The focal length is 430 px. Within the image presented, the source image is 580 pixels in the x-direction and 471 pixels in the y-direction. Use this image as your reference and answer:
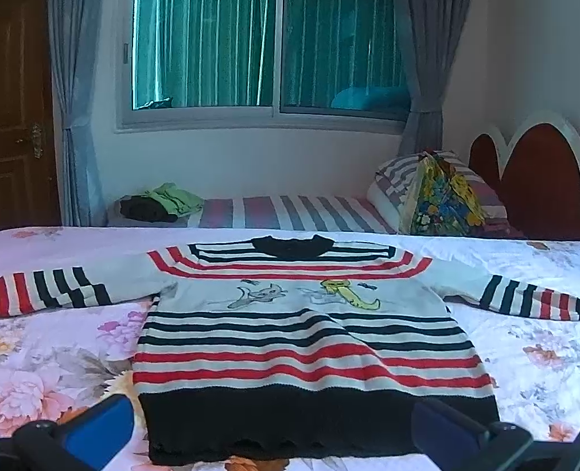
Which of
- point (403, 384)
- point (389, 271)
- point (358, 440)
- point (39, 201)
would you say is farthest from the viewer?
point (39, 201)

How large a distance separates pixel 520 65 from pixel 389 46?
709 millimetres

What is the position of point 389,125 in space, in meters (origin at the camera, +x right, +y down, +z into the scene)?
(0.529, -0.600, 2.202)

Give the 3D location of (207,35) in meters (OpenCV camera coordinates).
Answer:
(-0.410, -1.040, 2.000)

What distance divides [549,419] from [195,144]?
1983 mm

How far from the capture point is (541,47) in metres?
1.59

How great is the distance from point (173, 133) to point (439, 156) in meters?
1.28

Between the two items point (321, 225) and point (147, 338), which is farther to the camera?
point (321, 225)

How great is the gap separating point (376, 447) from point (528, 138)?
1.81 meters

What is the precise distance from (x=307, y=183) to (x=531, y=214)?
112.6cm

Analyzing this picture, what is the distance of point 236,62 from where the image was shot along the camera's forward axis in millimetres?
2063

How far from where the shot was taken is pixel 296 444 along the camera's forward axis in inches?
13.42

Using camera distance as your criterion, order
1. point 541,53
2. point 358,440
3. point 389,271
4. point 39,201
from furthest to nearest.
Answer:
point 39,201, point 541,53, point 389,271, point 358,440

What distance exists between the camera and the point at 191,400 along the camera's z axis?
0.39 meters

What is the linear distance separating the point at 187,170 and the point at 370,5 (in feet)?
4.34

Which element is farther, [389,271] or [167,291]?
[389,271]

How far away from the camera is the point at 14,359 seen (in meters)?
0.42

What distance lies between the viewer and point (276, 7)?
1994 mm

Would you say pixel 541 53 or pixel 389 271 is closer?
pixel 389 271

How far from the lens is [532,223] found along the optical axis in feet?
5.51

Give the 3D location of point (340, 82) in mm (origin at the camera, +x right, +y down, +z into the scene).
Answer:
(268, -818, 2162)

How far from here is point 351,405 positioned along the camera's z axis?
1.289 feet

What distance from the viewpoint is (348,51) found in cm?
211.7
